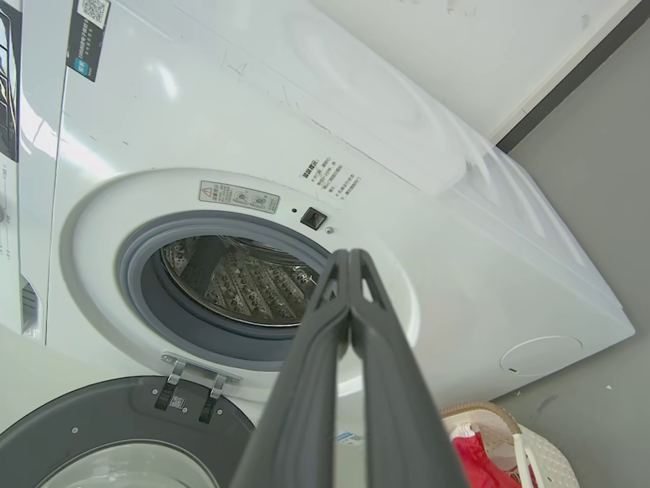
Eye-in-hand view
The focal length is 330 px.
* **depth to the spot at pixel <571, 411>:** 48.2 cm.
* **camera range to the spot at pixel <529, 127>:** 84.3 cm.
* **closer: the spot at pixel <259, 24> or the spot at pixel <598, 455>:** The spot at pixel <259, 24>.
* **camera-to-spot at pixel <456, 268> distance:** 37.0 cm.
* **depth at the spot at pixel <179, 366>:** 59.8 cm.
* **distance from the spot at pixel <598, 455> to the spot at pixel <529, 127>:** 75.2 cm.
